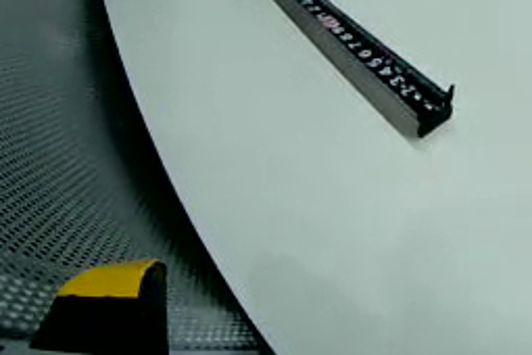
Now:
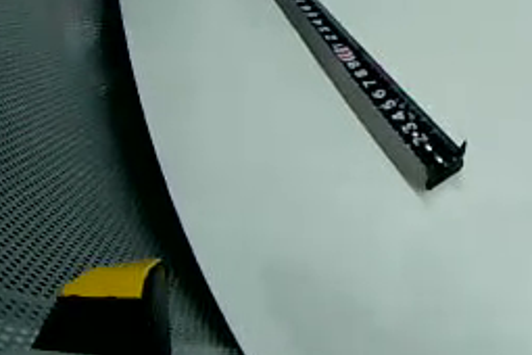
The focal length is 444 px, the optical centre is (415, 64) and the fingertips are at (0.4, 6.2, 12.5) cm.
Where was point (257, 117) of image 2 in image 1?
[247, 88]
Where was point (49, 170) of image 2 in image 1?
[40, 145]
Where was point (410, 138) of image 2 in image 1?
[398, 90]
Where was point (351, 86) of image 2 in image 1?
[338, 49]
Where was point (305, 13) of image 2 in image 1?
out of view
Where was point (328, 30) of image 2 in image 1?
[311, 2]
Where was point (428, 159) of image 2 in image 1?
[418, 107]
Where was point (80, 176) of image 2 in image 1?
[73, 152]
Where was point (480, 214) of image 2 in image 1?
[475, 165]
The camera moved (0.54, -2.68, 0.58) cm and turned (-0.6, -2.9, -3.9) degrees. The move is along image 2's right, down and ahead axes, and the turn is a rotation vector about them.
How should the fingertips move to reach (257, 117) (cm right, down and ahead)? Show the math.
In image 1: (247, 88)
Lens distortion: small
Corrected for the turn = (247, 88) rotated by (0.6, 2.9, 3.9) degrees = (271, 72)
Shift in y = 72 - 117 = -45 px
Pixels from centre = 72 - 64 = 8 px
Depth = (focal length * move down - pixels from centre * move ahead) / shift = (444 * (-2.68) - 8 * 0.58) / (-45) = (-1189.92 - 4.64) / (-45) = -1194.56 / (-45) = 26.5 cm
Right of the camera ~ -9.9 cm
Down from the camera ~ 3.4 cm
Offset = (right, down, depth) - fingertips = (-9.9, 3.4, 26.5) - (0.4, 6.2, 12.5) = (-10.3, -2.8, 14.0) cm
Between the fingers? no
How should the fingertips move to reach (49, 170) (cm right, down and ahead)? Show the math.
In image 1: (40, 145)
Lens distortion: too large to triangulate
Estimated depth ~ 15.5 cm
Right of the camera ~ -17.7 cm
Down from the camera ~ 5.1 cm
Offset = (right, down, depth) - fingertips = (-17.7, 5.1, 15.5) - (0.4, 6.2, 12.5) = (-18.1, -1.1, 3.0) cm
Between the fingers? no
